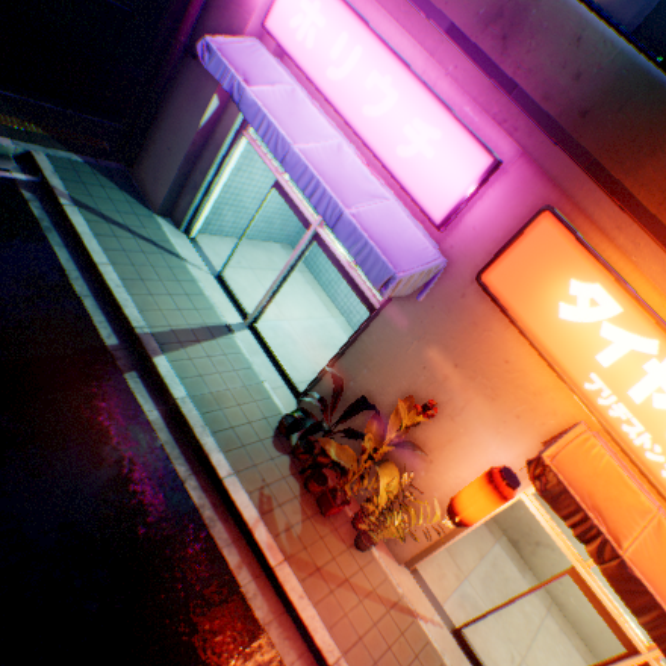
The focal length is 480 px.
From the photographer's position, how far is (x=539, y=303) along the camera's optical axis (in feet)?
18.3

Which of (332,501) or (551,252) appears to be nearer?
(551,252)

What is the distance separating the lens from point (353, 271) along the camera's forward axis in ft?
25.4

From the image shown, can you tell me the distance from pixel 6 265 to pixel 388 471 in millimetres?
6198

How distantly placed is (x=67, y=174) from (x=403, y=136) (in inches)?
250

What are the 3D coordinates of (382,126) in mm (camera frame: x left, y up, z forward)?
(-715, 2825, 6838)

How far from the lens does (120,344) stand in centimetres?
774

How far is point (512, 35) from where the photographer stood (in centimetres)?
555

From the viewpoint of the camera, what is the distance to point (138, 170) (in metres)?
10.5

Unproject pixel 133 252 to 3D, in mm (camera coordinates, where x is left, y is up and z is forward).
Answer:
(3404, 1376, 9072)

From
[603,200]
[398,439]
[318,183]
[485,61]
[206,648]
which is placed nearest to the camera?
[603,200]

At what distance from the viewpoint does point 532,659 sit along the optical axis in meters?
7.47

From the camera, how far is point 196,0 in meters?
8.45

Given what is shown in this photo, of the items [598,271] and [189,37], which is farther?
[189,37]

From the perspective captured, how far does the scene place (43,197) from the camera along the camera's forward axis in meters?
9.06

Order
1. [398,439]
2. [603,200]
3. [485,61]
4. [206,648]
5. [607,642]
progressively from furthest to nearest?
[607,642] > [398,439] > [485,61] > [206,648] > [603,200]

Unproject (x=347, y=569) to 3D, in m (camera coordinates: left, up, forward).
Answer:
(-0.22, -3.43, 6.80)

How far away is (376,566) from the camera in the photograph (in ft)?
23.3

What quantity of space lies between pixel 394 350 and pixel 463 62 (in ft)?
12.5

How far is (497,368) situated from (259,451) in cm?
376

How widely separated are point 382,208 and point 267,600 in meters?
5.39

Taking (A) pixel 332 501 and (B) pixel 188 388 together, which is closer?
(A) pixel 332 501

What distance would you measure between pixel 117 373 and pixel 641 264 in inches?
272
